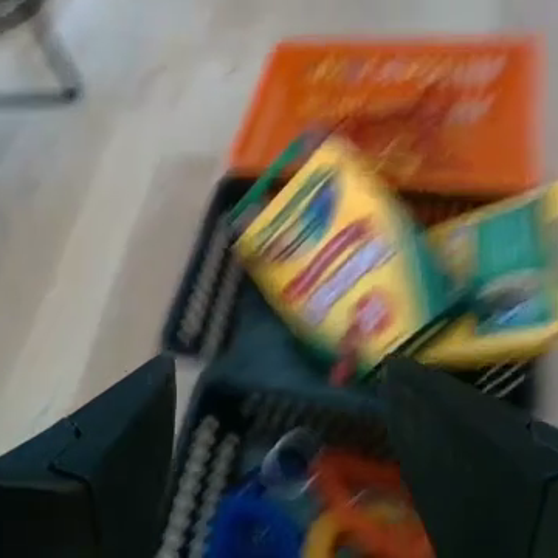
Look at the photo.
In the gripper's forward direction, the gap from the tips to the orange tray located at (335, 79) measures 257 millimetres.
The in-plane displacement between the gripper axis and the orange tray located at (335, 79) amounts to 57 millimetres to the right and 69 millimetres up.
